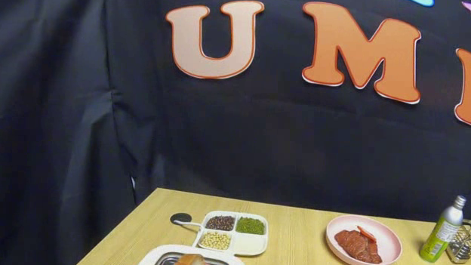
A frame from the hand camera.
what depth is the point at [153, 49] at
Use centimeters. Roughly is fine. 81
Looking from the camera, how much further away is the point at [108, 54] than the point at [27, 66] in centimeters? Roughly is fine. 28
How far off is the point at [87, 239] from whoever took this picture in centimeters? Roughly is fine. 72
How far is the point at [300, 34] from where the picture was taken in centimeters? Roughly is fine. 66
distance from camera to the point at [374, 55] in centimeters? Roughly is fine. 61
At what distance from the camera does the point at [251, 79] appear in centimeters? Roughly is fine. 74
